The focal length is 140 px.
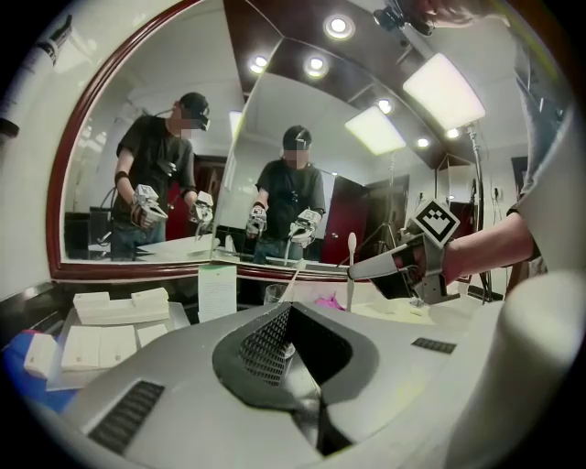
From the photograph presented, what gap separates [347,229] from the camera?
197.0cm

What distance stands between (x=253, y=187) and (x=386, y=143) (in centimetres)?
150.9

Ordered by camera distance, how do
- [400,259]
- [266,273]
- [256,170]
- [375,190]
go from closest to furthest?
[400,259] < [266,273] < [256,170] < [375,190]

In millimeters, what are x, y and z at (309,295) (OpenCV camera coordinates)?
(67, 213, 436)

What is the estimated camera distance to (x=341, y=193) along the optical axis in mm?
1921

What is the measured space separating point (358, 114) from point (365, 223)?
5.544 feet

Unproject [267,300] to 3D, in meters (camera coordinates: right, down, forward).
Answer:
(-0.056, 0.176, 0.328)

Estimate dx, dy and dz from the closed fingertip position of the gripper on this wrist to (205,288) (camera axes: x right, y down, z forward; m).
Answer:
(-0.201, 0.075, 0.166)

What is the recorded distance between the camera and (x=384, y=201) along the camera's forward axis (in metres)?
1.83

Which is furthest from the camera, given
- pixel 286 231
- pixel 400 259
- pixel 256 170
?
pixel 256 170

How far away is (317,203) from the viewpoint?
99.9cm

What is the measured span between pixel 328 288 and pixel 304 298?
0.09m

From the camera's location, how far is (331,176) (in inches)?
76.79

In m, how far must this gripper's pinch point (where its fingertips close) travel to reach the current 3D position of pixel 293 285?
0.33

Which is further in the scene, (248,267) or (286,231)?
(286,231)

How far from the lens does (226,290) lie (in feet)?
1.00

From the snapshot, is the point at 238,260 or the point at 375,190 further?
the point at 375,190

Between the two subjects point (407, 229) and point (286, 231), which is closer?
point (407, 229)

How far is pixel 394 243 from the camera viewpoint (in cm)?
80.8

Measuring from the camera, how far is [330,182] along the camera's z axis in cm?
194.6

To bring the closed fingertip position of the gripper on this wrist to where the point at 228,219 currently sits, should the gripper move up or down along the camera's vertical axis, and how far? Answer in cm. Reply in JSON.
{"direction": "up", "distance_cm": 21.3}

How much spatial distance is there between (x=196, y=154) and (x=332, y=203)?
2.36 metres

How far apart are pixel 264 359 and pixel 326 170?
2.18 m

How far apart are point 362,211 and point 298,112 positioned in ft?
5.36

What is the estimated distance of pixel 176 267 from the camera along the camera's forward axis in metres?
0.27

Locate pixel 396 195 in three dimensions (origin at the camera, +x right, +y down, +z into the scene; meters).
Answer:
(1.405, -0.478, 1.519)

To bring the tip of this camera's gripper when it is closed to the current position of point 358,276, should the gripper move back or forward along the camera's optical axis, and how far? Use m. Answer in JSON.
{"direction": "forward", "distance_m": 0.093}
